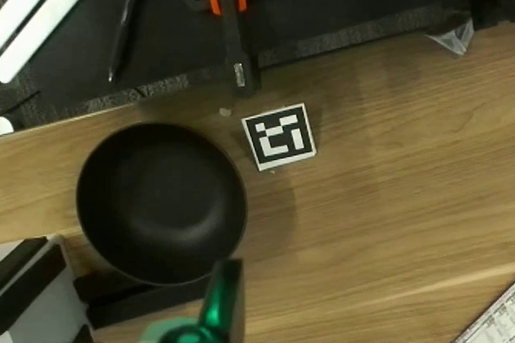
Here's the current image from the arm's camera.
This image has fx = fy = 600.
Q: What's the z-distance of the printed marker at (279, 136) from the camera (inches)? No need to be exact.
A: 25 inches
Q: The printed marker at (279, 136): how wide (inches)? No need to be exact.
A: 3 inches
